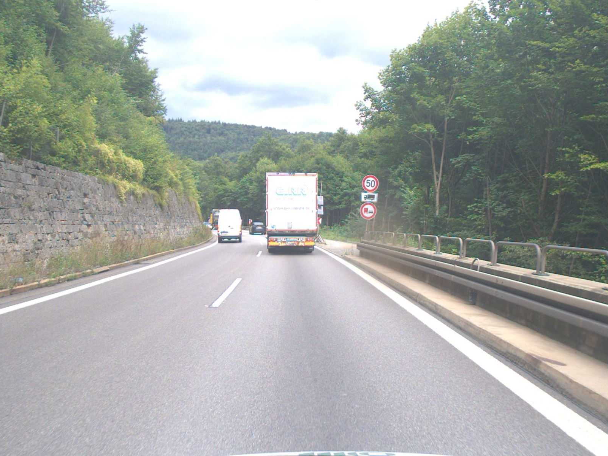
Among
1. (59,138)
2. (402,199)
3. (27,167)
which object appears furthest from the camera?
(402,199)

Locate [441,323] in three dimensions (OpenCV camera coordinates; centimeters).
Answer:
(216, 143, 964)

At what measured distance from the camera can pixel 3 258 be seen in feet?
49.6

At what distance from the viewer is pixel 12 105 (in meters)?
17.9

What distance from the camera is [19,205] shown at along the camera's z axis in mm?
16813

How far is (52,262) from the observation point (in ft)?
53.2

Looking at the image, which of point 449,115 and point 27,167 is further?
point 449,115

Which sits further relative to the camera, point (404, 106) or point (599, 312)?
point (404, 106)

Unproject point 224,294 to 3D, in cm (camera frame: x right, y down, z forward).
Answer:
(-173, 139, 1339)

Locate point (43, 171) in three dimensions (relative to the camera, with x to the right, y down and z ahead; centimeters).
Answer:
(-805, -166, 1915)

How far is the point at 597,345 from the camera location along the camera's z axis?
6.59 m

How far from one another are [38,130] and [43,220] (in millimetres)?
2560

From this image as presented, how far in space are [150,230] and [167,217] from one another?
19.6ft

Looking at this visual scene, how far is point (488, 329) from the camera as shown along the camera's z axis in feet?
26.6

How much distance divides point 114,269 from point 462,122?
20.4m

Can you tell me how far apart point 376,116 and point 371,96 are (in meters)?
1.44

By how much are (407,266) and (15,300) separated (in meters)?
10.0

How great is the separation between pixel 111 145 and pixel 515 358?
25340 millimetres

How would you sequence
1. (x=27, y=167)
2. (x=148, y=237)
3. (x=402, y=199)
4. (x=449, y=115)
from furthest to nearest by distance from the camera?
1. (x=402, y=199)
2. (x=148, y=237)
3. (x=449, y=115)
4. (x=27, y=167)

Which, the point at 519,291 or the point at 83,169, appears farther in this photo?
the point at 83,169

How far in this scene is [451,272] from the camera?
40.9ft

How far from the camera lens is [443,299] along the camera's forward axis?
1123 cm

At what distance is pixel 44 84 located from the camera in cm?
2033
